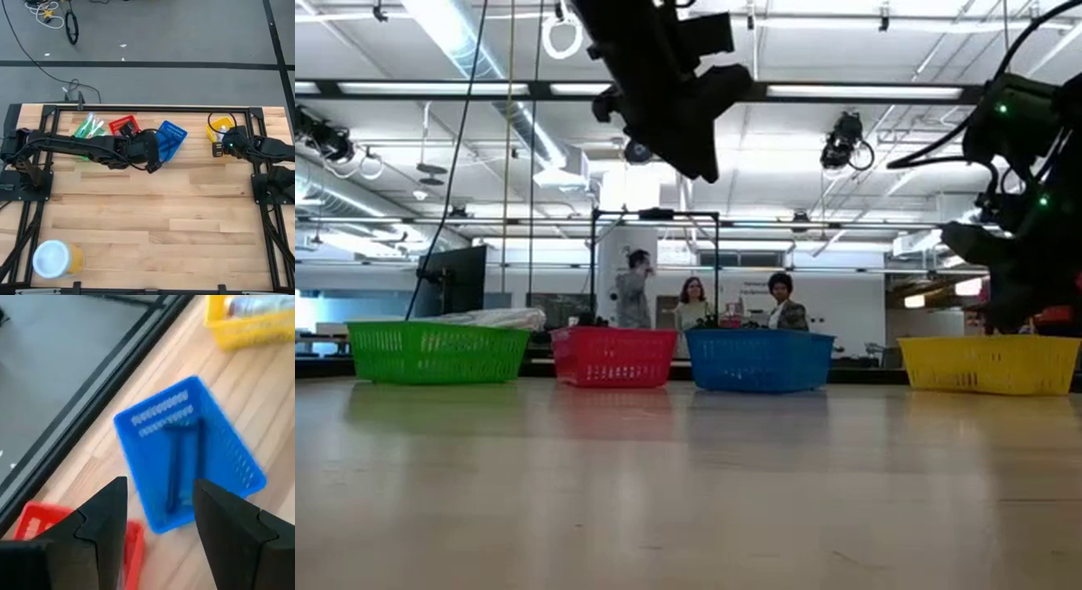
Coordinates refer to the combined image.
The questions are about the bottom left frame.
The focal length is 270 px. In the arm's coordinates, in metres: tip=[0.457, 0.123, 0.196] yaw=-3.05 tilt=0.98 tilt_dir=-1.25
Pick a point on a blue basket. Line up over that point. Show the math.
Blue basket: pixel (233, 455)
Where the gripper would land: (211, 568)
Gap right in the image: about 0.043 m
Gap up in the image: about 0.104 m
Image right, in the arm's axes = (cos(yaw), sin(yaw)) = (cos(-3.05), sin(-3.05)) = (-0.996, -0.091)
Image up, in the arm's axes = (-sin(yaw), cos(yaw)) = (0.091, -0.996)
Move = gap right * image right + gap up * image up = 0.043 * (-0.996, -0.091) + 0.104 * (0.091, -0.996) = (-0.033, -0.107) m
Target = tip + move = (0.457, 0.123) + (-0.033, -0.107) = (0.424, 0.016) m
Distance to move = sqrt((-0.033)^2 + (-0.107)^2) = 0.112 m
Lined up to begin with (within 0.02 m)? 0.112 >= 0.02, so no
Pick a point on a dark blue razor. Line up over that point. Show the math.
Dark blue razor: pixel (174, 469)
Where the gripper would land: (211, 568)
Gap right in the image: about -0.026 m
Gap up in the image: about 0.111 m
Image right, in the arm's axes = (cos(yaw), sin(yaw)) = (cos(-3.05), sin(-3.05)) = (-0.996, -0.091)
Image up, in the arm's axes = (-sin(yaw), cos(yaw)) = (0.091, -0.996)
Move = gap right * image right + gap up * image up = -0.026 * (-0.996, -0.091) + 0.111 * (0.091, -0.996) = (0.036, -0.108) m
Target = tip + move = (0.457, 0.123) + (0.036, -0.108) = (0.493, 0.015) m
Distance to move = sqrt(0.036^2 + (-0.108)^2) = 0.114 m
Lined up to begin with (within 0.02 m)? 0.114 >= 0.02, so no
